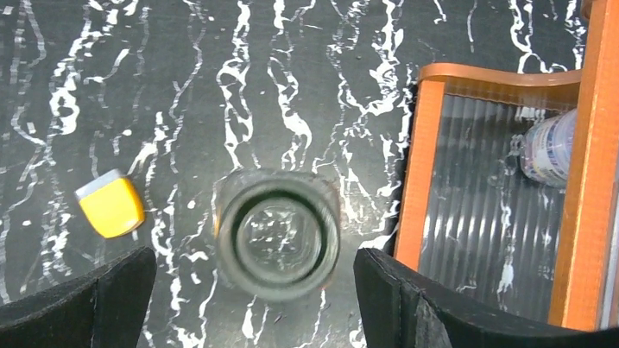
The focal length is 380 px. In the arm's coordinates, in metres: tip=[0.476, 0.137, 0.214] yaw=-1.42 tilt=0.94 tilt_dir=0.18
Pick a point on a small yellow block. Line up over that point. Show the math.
Small yellow block: at (108, 198)
Going straight down, the gripper lands at: (270, 243)
Offset right in the image ≈ -0.141 m
Offset up in the image ≈ 0.041 m
Image right, in the arm's axes = (cos(yaw), sin(yaw)) = (cos(-1.42), sin(-1.42)) = (0.150, -0.989)
Image up, in the arm's axes = (-sin(yaw), cos(yaw)) = (0.989, 0.150)
Move = offset right * image right + offset up * image up = -0.141 * (0.150, -0.989) + 0.041 * (0.989, 0.150) = (0.019, 0.146) m
Target = tip + move = (0.476, 0.137) + (0.019, 0.146) = (0.495, 0.283) m
Length of the move = sqrt(0.019^2 + 0.146^2) = 0.147 m
Lined up before the move (within 0.02 m)? 0.147 >= 0.02, so no
